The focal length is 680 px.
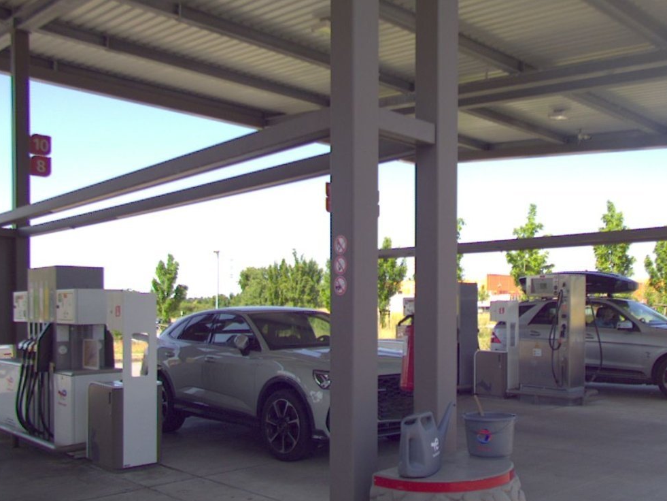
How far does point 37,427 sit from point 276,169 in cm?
456

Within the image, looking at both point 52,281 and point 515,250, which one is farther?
point 515,250

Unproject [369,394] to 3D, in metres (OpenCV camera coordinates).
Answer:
(0.34, 1.29, 6.21)

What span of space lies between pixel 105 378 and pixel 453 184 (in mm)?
4678

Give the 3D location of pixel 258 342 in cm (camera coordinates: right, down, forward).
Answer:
(-78, 94, 716)

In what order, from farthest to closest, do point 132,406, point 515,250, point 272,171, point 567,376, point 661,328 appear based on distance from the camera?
point 515,250, point 661,328, point 567,376, point 132,406, point 272,171

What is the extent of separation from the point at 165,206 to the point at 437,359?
378 centimetres

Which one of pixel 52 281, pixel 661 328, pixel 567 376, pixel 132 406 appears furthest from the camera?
pixel 661 328

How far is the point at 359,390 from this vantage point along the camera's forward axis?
6280 millimetres

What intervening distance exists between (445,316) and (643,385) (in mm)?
8886

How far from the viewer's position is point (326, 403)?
6223mm

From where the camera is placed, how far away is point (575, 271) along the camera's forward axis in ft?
41.5

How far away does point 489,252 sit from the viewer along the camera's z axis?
12385 mm

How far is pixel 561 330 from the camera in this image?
12227mm

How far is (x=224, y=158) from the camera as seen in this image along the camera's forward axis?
4.73 meters

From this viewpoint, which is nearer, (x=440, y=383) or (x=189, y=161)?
(x=440, y=383)

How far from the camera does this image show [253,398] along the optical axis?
7.03 metres

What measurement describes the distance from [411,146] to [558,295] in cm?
705

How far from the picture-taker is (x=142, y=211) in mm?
7171

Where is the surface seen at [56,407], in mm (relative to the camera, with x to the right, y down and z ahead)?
(-2916, 1611, 7224)

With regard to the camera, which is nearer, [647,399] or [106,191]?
[106,191]

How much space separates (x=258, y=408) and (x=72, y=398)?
6.12 feet

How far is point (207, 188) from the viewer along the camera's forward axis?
616cm
